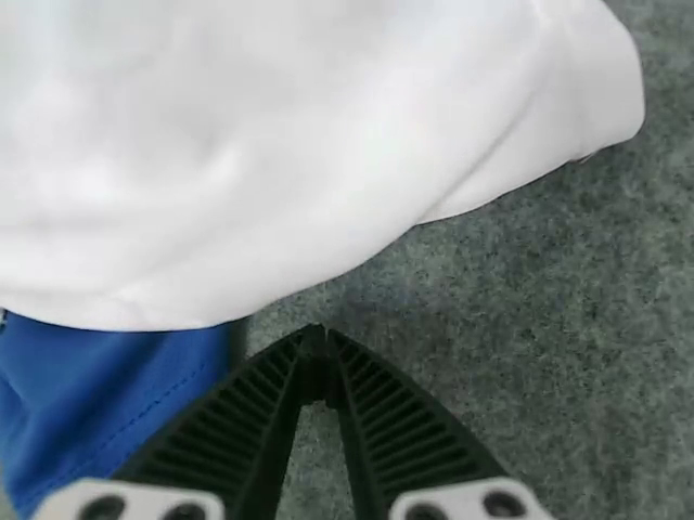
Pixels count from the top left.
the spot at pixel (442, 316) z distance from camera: 0.140 m.
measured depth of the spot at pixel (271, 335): 0.139 m.
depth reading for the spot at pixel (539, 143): 0.127 m.
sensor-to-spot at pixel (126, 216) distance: 0.114 m.
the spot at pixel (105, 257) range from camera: 0.115 m.
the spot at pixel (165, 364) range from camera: 0.119 m.
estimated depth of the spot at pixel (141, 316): 0.116 m.
